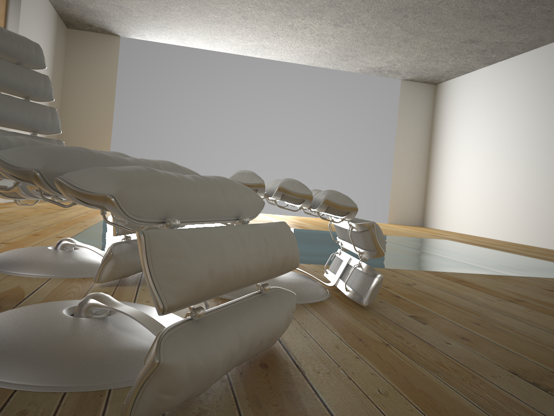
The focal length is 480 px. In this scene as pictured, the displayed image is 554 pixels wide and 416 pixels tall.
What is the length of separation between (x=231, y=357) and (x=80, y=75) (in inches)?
278

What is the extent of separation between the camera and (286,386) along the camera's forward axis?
36.6 inches

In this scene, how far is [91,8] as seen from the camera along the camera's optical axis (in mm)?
6047

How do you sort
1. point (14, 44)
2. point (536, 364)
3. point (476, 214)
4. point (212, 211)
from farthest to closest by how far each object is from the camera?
point (476, 214) → point (14, 44) → point (536, 364) → point (212, 211)

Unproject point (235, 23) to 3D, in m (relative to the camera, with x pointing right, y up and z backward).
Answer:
(-0.52, 2.16, -6.08)

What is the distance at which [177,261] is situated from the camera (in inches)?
27.6

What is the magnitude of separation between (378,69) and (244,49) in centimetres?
215

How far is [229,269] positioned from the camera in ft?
2.63

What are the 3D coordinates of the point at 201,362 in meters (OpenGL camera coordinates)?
(-0.12, -0.26, -0.76)

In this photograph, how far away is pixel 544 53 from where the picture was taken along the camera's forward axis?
231 inches

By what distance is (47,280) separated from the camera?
164 centimetres

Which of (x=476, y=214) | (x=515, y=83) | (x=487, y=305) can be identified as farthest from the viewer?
(x=476, y=214)

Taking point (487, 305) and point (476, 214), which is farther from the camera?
point (476, 214)

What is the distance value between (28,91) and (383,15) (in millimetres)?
4300

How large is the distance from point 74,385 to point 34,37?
5629 mm

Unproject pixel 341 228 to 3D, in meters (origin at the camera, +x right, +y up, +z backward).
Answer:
(0.26, -0.14, -1.95)

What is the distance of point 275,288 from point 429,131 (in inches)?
303

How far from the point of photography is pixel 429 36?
592cm

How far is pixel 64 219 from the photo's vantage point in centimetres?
382

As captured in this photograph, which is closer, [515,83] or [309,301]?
[309,301]

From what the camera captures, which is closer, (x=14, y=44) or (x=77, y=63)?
(x=14, y=44)

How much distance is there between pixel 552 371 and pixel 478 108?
6533 millimetres

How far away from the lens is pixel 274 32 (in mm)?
6319
